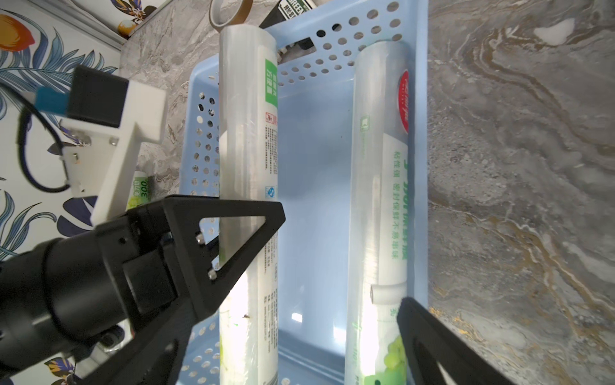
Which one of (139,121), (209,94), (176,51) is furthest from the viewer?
(176,51)

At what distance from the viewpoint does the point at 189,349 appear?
25.8 cm

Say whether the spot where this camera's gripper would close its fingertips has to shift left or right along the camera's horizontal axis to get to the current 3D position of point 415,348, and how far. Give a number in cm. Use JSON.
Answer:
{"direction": "right", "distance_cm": 4.5}

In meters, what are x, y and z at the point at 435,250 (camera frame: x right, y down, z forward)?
(0.123, 0.051, 0.193)

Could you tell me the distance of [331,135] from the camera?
254 millimetres

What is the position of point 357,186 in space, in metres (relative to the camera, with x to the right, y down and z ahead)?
(0.052, -0.003, 0.192)

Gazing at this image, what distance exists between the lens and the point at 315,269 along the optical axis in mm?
245

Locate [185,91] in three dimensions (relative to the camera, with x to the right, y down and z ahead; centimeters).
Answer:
(-22.5, -18.0, 42.7)

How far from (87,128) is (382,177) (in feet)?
0.677

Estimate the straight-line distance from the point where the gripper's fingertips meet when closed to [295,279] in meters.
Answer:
0.168

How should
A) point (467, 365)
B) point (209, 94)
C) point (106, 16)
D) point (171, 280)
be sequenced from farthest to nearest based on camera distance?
point (106, 16), point (209, 94), point (171, 280), point (467, 365)

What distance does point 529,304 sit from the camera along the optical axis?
15.9 cm

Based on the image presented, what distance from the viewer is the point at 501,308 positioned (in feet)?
0.547

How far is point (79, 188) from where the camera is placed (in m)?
0.127

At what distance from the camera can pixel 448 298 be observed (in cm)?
18.4

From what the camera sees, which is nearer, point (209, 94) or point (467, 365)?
point (467, 365)

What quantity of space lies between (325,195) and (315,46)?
0.142 m

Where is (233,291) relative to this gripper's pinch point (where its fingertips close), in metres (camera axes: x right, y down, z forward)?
(-0.048, 0.019, 0.062)

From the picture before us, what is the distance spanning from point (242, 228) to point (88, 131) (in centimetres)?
11.2

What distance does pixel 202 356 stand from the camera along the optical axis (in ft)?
0.856

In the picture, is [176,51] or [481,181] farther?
[176,51]

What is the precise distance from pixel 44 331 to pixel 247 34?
0.673 ft

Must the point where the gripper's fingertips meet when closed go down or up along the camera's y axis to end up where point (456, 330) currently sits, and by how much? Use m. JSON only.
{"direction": "down", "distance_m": 0.059}

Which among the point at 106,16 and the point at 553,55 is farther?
the point at 106,16

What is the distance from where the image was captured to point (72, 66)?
59.0cm

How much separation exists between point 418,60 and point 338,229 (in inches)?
6.21

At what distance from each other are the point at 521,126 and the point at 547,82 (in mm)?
35
